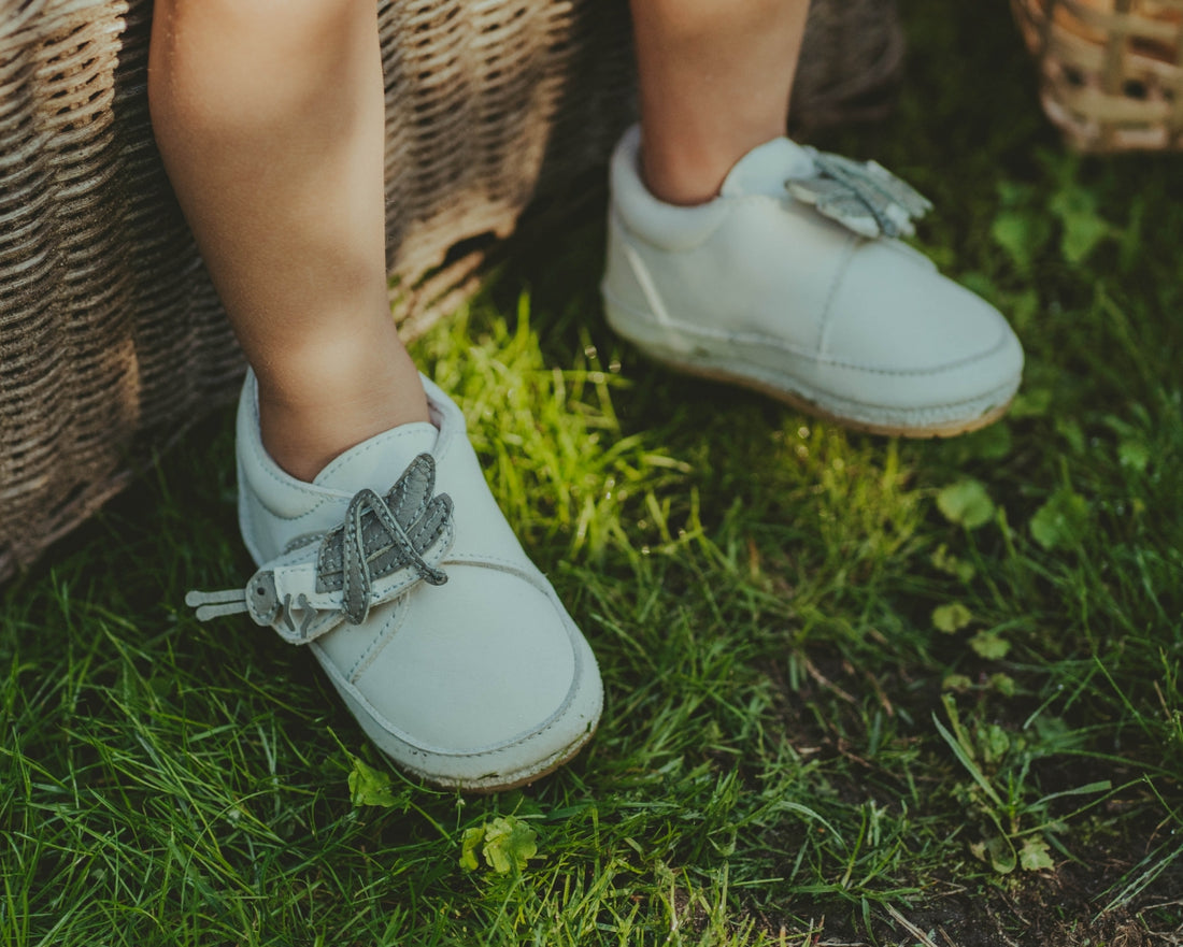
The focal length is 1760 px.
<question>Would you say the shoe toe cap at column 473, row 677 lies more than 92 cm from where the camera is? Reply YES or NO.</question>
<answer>NO</answer>
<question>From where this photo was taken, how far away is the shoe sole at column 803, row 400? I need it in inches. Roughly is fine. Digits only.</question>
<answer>21</answer>
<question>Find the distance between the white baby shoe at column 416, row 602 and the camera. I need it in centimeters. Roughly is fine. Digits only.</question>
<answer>46</answer>
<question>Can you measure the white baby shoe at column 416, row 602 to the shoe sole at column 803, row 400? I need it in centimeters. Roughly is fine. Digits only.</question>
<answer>15</answer>
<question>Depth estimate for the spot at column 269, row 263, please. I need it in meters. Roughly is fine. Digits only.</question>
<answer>0.44</answer>
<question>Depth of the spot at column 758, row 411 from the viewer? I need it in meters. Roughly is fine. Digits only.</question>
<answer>0.57</answer>
